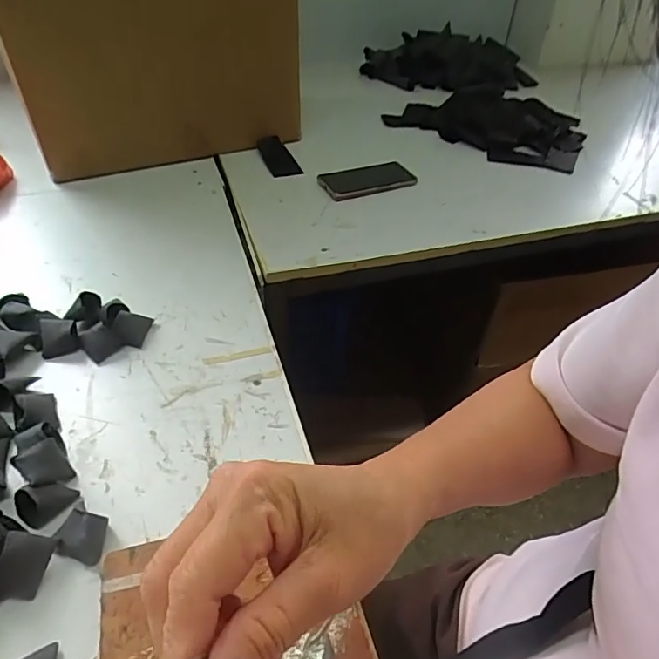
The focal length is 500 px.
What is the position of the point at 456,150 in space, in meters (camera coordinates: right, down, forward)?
(0.251, -0.354, 0.989)

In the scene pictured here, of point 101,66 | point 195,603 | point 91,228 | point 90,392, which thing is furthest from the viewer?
point 101,66

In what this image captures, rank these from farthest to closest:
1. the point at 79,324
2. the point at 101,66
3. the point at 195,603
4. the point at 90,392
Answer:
1. the point at 101,66
2. the point at 79,324
3. the point at 90,392
4. the point at 195,603

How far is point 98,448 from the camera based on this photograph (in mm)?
476

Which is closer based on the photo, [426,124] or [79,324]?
[79,324]

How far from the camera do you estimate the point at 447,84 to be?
122.1 centimetres

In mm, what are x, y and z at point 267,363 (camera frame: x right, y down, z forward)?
(-70, 39, 567)

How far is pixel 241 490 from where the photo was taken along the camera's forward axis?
0.172 m

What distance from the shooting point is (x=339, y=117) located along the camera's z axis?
1.103m

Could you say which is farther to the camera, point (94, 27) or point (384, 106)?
point (384, 106)

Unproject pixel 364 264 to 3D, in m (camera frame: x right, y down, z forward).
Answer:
(0.051, -0.094, 0.724)

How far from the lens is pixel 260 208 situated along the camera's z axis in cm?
78.8

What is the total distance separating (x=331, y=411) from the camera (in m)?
1.250

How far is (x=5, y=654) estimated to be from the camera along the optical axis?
1.157 feet

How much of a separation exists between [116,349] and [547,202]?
0.779 metres

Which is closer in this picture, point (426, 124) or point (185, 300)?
point (185, 300)

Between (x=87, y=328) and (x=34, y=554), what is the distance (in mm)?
270

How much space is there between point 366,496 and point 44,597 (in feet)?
1.070

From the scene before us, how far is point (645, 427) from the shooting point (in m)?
0.254

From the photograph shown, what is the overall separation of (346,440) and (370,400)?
12.1cm

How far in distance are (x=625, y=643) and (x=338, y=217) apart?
2.106 feet

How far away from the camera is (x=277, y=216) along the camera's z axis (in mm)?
777

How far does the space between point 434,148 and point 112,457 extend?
81.0 centimetres
